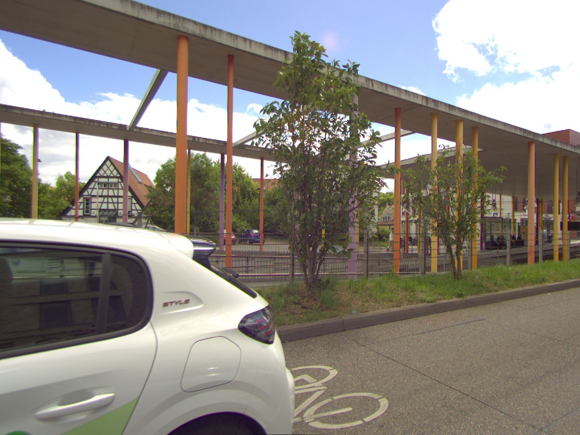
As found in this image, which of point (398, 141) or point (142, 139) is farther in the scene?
point (142, 139)

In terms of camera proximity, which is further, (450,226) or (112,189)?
(112,189)

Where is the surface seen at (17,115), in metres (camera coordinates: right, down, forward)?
(-12.90, -4.62, 16.78)

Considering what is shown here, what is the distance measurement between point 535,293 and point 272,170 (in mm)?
6011

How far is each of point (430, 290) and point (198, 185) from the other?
23.8 metres

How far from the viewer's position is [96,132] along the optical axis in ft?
64.3

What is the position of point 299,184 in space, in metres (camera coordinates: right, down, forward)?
(0.15, -0.51, 5.78)

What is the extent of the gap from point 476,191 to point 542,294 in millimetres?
2478

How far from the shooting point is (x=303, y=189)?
18.5 feet

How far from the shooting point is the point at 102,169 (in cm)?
5437

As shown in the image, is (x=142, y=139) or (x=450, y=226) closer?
(x=450, y=226)

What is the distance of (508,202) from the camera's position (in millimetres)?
41139

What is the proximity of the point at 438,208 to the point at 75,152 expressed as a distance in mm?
18715

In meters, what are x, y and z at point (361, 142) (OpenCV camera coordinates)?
(1.13, -1.14, 5.66)

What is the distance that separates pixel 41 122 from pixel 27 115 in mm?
899

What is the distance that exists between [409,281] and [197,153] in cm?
2468

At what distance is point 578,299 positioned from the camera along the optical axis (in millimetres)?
7103

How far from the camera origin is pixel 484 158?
23.2m

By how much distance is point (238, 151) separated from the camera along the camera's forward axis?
2349 cm

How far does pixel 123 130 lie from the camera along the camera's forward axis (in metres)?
19.1

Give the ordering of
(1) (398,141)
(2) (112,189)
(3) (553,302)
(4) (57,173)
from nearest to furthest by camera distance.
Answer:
1. (3) (553,302)
2. (1) (398,141)
3. (2) (112,189)
4. (4) (57,173)

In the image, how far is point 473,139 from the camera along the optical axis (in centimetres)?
1602

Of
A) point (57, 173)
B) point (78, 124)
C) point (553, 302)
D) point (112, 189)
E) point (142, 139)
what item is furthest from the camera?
point (57, 173)
